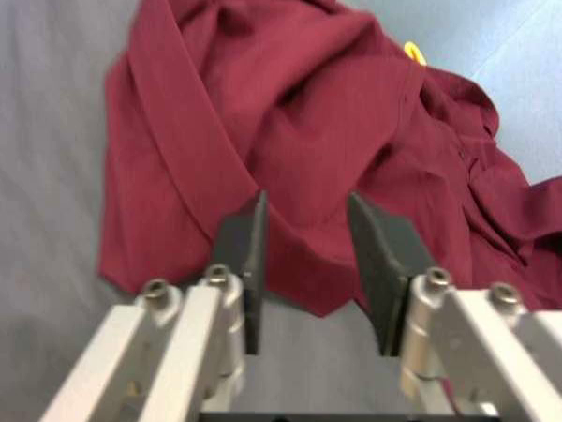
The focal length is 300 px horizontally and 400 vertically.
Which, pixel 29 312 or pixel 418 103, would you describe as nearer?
pixel 29 312

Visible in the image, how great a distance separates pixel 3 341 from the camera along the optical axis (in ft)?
0.445

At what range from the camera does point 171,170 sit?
0.174 metres

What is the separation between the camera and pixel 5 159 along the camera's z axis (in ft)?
0.514

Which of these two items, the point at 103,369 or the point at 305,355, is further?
the point at 305,355

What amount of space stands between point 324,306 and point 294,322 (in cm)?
2.4

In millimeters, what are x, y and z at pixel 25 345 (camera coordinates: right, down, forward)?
(-119, 47, 139)

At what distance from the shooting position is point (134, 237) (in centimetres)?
16.6

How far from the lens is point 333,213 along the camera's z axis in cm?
21.6

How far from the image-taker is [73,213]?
166 mm

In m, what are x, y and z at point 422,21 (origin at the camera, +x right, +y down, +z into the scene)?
(0.291, -0.292, 0.623)

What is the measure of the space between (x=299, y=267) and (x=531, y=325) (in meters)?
0.132

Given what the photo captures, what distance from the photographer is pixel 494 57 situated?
630 millimetres

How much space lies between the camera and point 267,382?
19.1cm

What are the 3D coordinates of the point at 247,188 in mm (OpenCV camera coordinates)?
(-19, -9, 166)

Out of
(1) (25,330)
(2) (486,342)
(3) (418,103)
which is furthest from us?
(3) (418,103)

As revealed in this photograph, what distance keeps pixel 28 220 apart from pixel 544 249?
0.481 m

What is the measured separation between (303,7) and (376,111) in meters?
0.087

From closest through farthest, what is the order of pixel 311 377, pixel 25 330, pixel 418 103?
pixel 25 330, pixel 311 377, pixel 418 103

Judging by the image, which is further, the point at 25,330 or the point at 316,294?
the point at 316,294

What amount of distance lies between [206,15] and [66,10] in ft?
0.299

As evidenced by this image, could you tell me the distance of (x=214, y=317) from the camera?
0.242ft

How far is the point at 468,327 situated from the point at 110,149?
0.615ft
